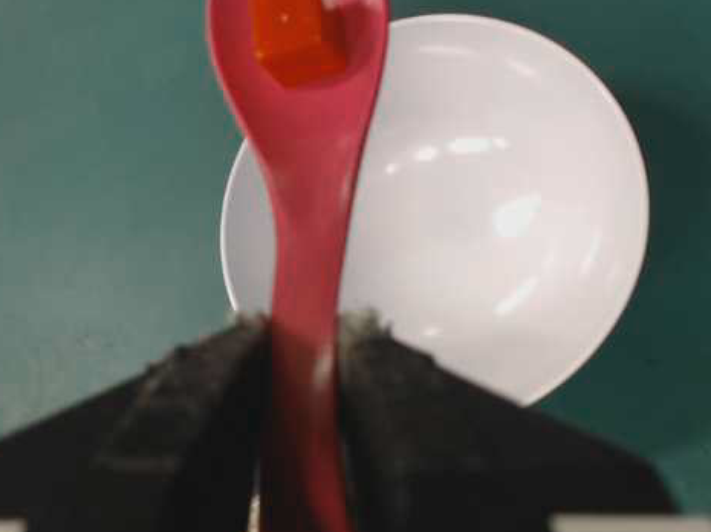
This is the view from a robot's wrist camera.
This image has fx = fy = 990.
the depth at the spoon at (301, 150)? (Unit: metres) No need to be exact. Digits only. 0.17
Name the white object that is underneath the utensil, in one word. Bowl
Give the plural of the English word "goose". Geese
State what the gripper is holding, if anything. The gripper is holding a pinkish-red spoon by its handle.
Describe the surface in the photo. It is a plain, dark green or teal surface.
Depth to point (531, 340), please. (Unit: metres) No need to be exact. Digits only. 0.37
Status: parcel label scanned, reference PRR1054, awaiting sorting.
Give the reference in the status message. PRR1054
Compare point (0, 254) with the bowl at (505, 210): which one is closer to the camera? bowl at (505, 210)
